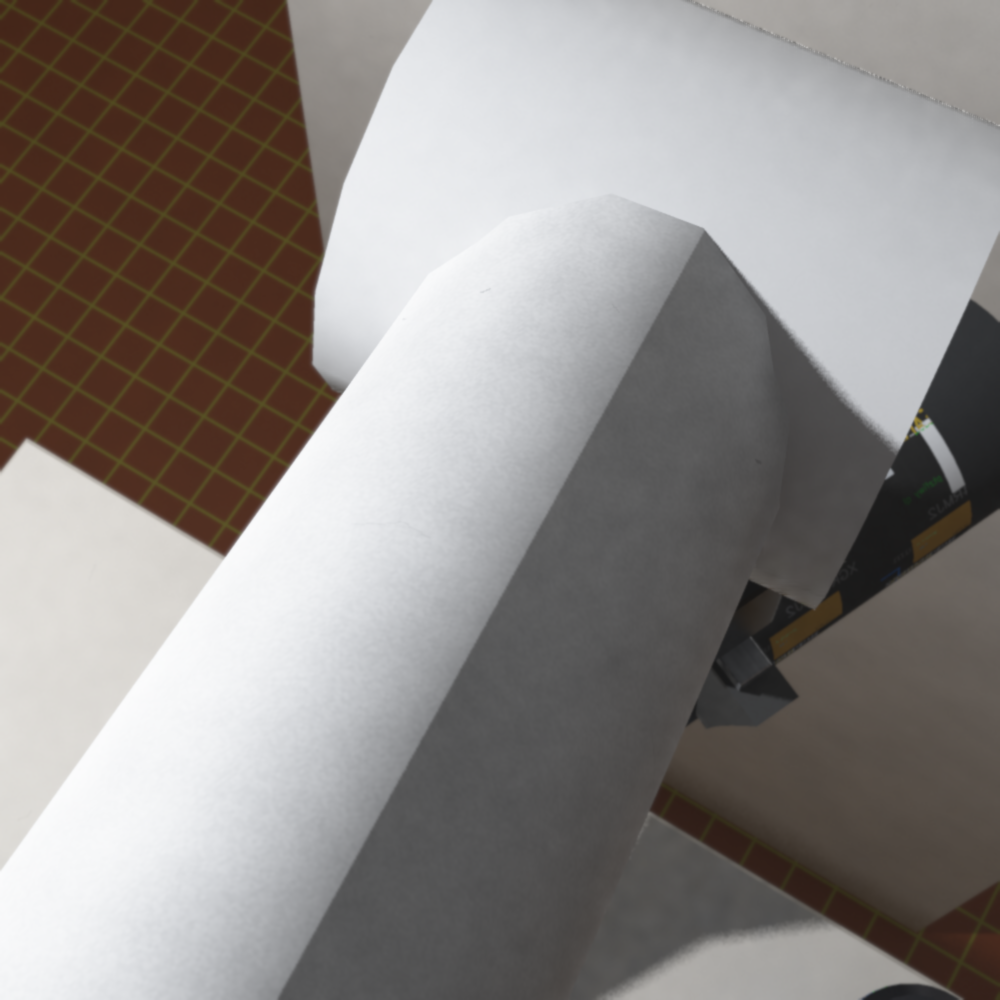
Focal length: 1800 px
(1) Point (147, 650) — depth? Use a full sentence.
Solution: The estimated depth of point (147, 650) from the camera is 28.7 inches.
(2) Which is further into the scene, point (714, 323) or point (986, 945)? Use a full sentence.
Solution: When point (714, 323) and point (986, 945) are compared by camera distance, the farther is point (986, 945).
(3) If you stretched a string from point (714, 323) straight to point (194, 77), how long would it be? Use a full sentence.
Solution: Taking depth into account, point (714, 323) and point (194, 77) are 63.2 inches apart.
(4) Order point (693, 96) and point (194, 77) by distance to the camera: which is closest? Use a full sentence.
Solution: Of point (693, 96) and point (194, 77), the shallower in depth is point (693, 96).
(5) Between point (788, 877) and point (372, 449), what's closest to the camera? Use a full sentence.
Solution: Depth-wise, of point (788, 877) and point (372, 449), the nearer is point (372, 449).
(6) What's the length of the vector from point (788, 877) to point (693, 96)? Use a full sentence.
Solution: Going straight from point (788, 877) to point (693, 96) covers 51.0 inches.
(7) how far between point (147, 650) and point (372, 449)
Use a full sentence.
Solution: The actual distance between point (147, 650) and point (372, 449) is close to 19.1 inches.
